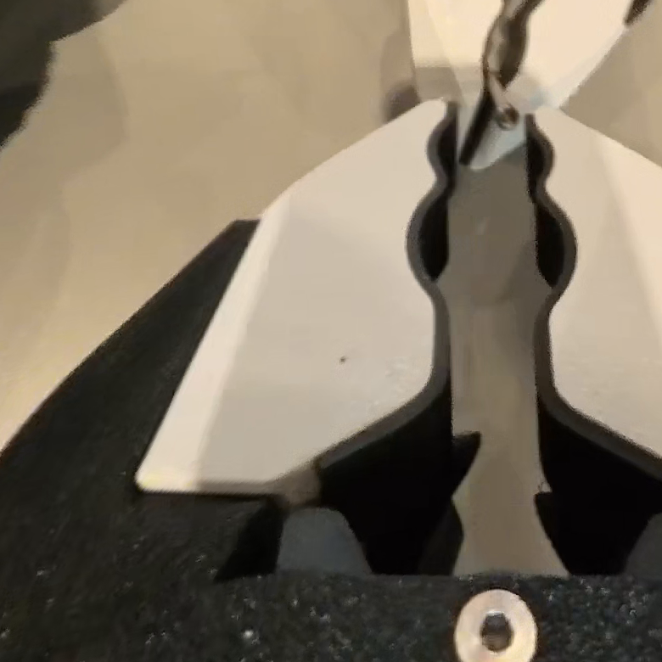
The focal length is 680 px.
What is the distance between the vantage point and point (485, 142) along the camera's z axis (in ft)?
0.56

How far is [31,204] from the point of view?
217mm

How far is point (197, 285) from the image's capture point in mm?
91

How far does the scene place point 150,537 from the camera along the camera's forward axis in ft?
0.23
